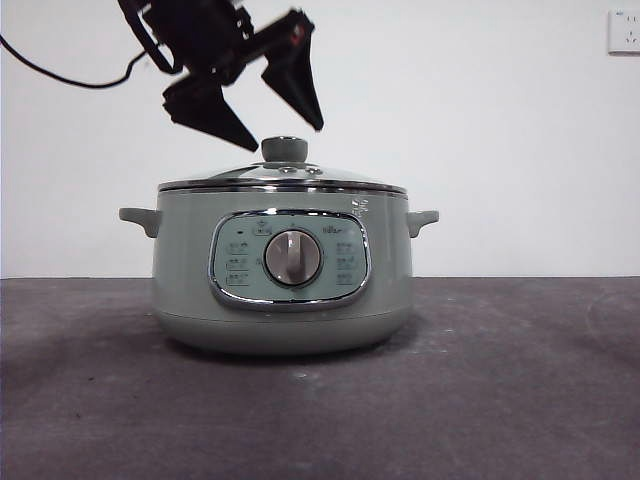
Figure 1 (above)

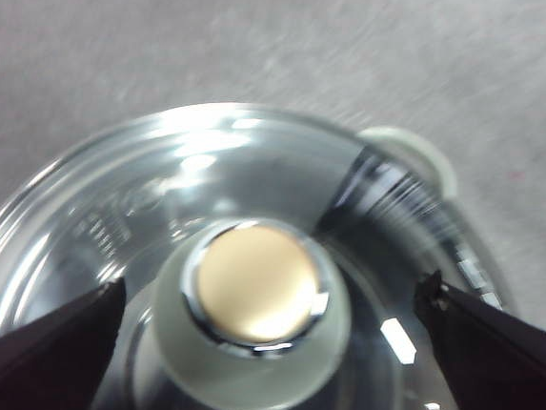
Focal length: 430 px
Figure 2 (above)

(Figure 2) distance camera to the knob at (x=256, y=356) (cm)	13.5
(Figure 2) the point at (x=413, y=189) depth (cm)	23.9
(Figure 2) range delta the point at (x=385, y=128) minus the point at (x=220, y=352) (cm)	29.5
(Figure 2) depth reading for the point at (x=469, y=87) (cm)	47.9
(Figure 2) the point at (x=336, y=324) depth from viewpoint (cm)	15.5
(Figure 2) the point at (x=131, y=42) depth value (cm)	45.1
